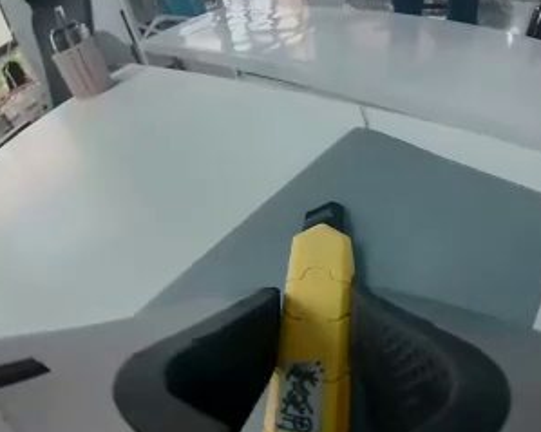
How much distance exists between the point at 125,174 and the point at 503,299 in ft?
1.098

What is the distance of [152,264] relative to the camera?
202mm

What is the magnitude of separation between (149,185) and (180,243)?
90 mm

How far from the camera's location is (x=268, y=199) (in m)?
0.193

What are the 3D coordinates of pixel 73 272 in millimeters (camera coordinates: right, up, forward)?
(-168, -53, 220)

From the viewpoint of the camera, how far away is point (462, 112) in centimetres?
43.4

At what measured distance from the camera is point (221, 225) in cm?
20.5

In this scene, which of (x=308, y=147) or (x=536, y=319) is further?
(x=308, y=147)

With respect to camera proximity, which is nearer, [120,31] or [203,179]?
[203,179]

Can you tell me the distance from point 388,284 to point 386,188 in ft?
0.214

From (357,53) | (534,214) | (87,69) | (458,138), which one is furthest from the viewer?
(357,53)

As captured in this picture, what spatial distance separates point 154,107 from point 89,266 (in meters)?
0.257

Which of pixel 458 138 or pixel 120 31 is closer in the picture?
pixel 458 138

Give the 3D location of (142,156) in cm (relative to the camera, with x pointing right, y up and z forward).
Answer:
(-14.7, 6.3, 30.0)

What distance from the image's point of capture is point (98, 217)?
0.253 metres

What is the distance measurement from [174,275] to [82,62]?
496 millimetres

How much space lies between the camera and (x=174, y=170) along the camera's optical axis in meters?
0.265

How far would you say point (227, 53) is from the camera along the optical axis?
2.769 feet

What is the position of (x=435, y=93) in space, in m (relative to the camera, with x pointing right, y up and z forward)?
(0.356, 0.258, 0.487)

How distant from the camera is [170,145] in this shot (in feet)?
0.975

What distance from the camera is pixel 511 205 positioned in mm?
134

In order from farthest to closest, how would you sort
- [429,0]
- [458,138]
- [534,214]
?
[429,0]
[458,138]
[534,214]

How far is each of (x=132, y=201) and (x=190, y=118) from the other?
13.2cm
